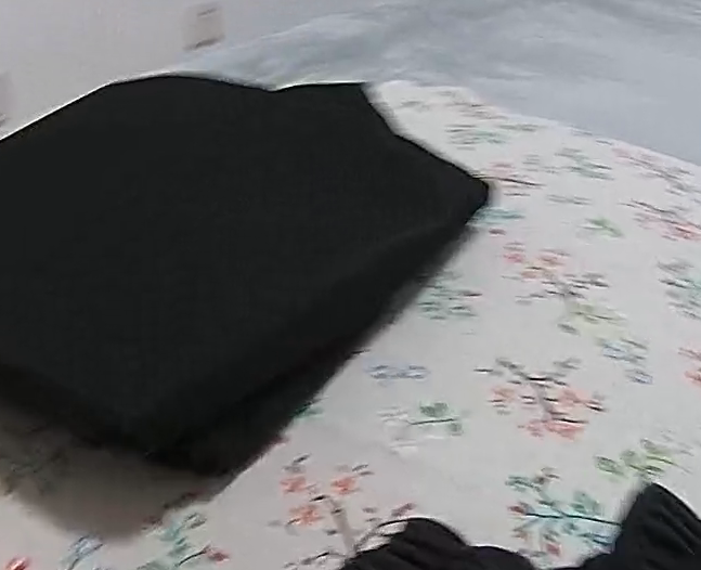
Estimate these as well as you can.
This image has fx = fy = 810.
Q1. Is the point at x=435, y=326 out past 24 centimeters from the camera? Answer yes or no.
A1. Yes

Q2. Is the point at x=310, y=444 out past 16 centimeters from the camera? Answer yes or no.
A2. Yes

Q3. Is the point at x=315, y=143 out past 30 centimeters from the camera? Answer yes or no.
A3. Yes

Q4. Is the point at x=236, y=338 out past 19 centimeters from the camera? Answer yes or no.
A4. Yes

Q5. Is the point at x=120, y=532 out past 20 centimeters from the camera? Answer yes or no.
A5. Yes

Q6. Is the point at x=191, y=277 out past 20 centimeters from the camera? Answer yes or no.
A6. Yes

